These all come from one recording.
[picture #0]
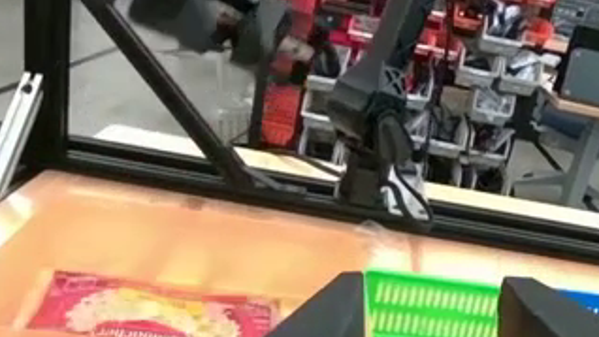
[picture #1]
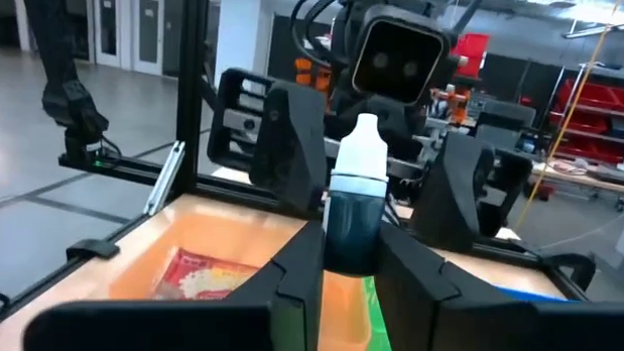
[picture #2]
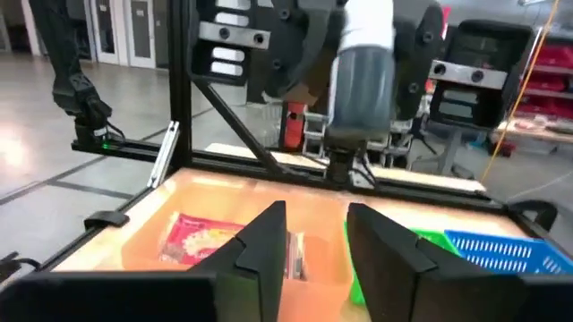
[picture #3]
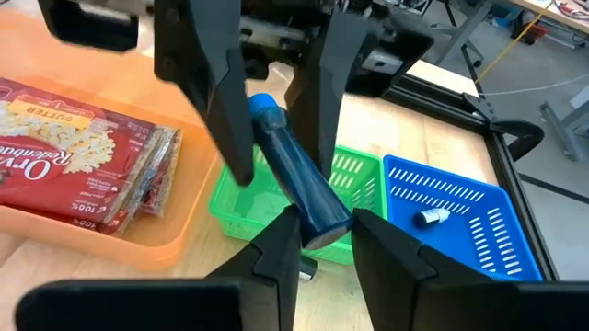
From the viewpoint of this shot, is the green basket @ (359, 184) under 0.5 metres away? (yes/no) yes
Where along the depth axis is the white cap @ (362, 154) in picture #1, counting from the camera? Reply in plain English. The distance between the lens and the white cap @ (362, 154) in picture #1 is 0.102 metres.
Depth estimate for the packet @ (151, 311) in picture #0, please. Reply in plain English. The range from the camera to the packet @ (151, 311) in picture #0 is 0.423 metres.
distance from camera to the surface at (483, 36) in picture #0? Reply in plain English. The surface at (483, 36) in picture #0 sits 2.079 metres from the camera.
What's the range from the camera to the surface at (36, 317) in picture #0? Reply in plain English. The z-distance from the camera to the surface at (36, 317) in picture #0 is 0.401 metres.
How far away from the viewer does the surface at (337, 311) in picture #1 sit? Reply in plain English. Measured from the camera, the surface at (337, 311) in picture #1 is 0.411 metres away.
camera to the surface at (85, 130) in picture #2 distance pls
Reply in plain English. As far as I can tell, the surface at (85, 130) in picture #2 is 0.668 metres from the camera.
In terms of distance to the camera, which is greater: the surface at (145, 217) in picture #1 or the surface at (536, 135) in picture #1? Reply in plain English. Looking at the surface at (145, 217) in picture #1 and the surface at (536, 135) in picture #1, the one further back is the surface at (536, 135) in picture #1.
